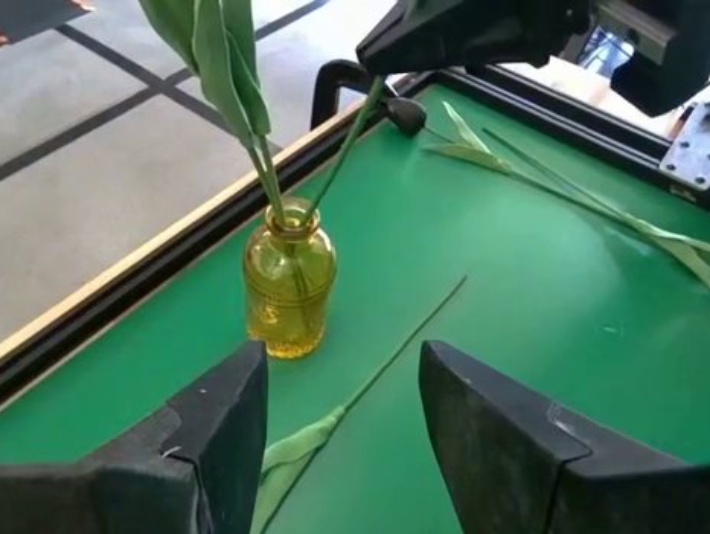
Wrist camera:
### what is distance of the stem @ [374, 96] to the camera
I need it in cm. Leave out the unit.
24.8

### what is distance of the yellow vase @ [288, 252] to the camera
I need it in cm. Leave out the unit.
31.1

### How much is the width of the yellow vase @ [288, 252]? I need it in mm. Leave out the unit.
60

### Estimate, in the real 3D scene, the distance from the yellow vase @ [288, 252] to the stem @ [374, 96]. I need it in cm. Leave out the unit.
10.8

